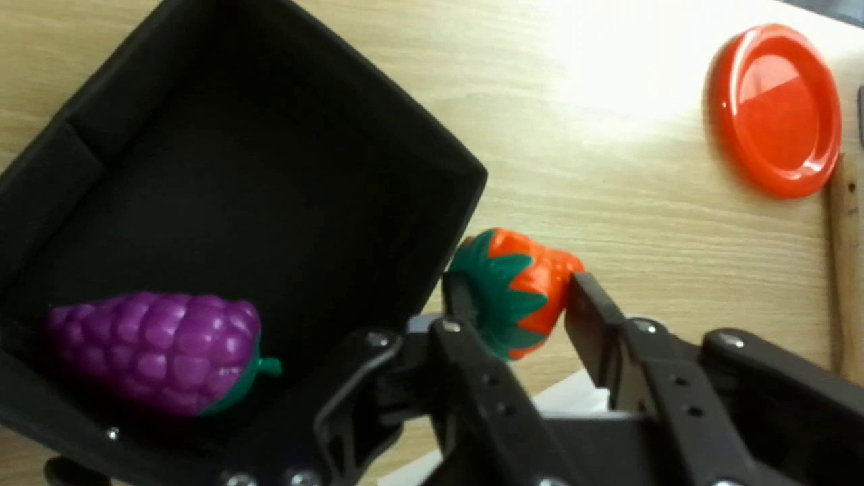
* **gripper opening for the purple grapes (inches):** 1.6
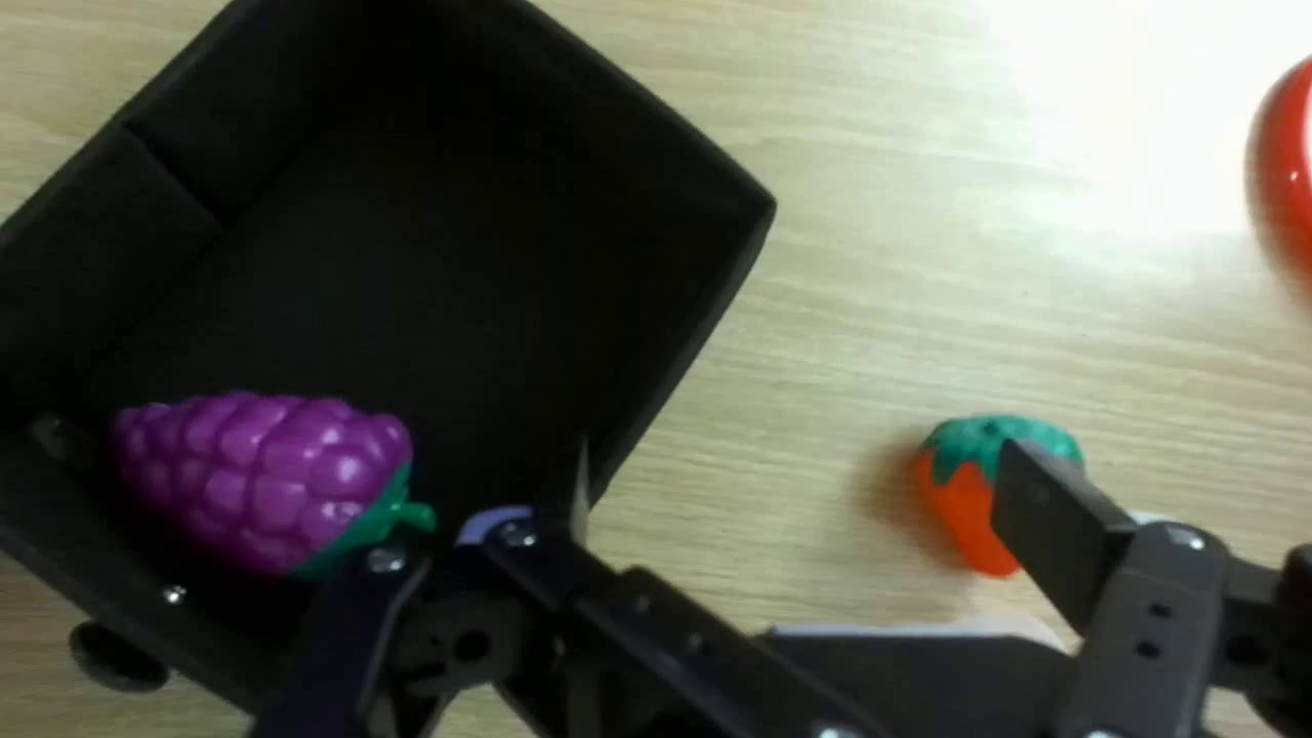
* **gripper opening for the toy grapes (inches):** 1.8
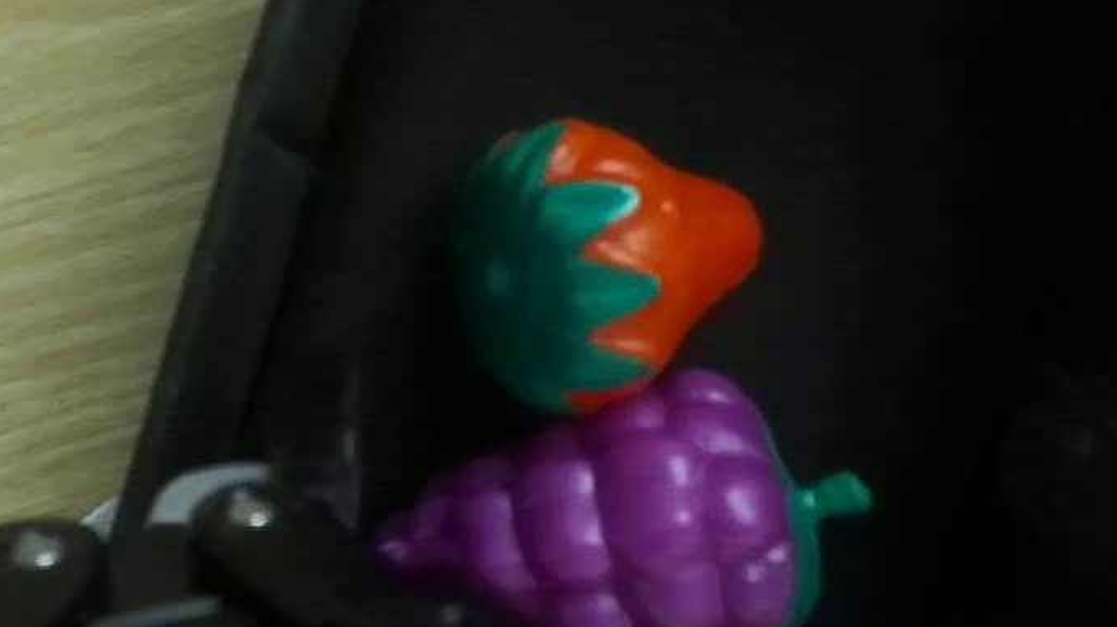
* **gripper opening for the strawberry (inches):** 1.6
